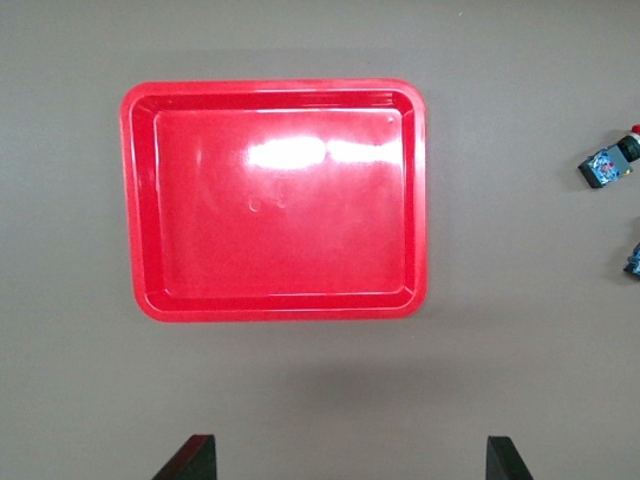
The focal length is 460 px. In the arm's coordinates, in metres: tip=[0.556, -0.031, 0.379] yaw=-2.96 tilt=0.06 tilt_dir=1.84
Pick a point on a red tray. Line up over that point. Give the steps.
Red tray: pixel (272, 196)
Spot straight below the gripper: (371, 277)
Error right in the picture ≈ -0.111 m
Error up in the picture ≈ 0.098 m
Picture right, in the arm's axes = (cos(yaw), sin(yaw)) = (cos(-2.96), sin(-2.96)) = (-0.984, -0.181)
Picture up, in the arm's axes = (-sin(yaw), cos(yaw)) = (0.181, -0.984)
Move = error right × picture right + error up × picture up = -0.111 × (-0.984, -0.181) + 0.098 × (0.181, -0.984) = (0.127, -0.076) m
Goal = tip + move = (0.556, -0.031) + (0.127, -0.076) = (0.683, -0.107) m
Length of the move = √(0.127² + (-0.076)²) = 0.148 m
Lined up already (within 0.02 m)? 0.148 ≥ 0.02, so no
